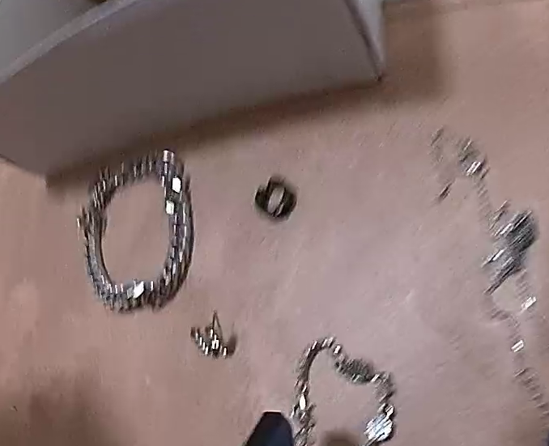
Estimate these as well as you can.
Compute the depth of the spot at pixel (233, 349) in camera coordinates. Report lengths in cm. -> 15.9 cm
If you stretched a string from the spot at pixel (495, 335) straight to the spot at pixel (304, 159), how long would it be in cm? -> 8.7 cm
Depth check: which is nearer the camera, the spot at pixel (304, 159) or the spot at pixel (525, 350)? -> the spot at pixel (525, 350)
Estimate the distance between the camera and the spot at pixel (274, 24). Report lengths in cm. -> 14.7 cm
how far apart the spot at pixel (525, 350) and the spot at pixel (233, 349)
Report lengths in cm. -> 9.0 cm
